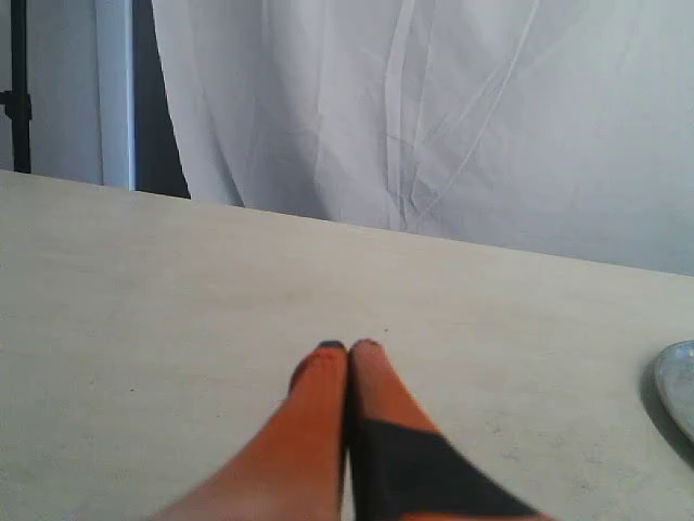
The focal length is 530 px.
the point at x=249, y=130/the shiny steel plate at x=678, y=382 farther from lens = The point at x=249, y=130
straight-line distance the shiny steel plate at x=678, y=382 to the point at x=549, y=124 = 38.3 centimetres
Distance (the point at x=235, y=114, the point at x=249, y=130) = 2.8 centimetres
farther one between the point at x=100, y=198 and the point at x=501, y=182 = The point at x=501, y=182
distant one of the point at x=260, y=450, the point at x=34, y=73 = The point at x=34, y=73
the point at x=549, y=124 depth from viewpoint = 71.0 centimetres
the point at x=235, y=114 camera range = 72.7 centimetres
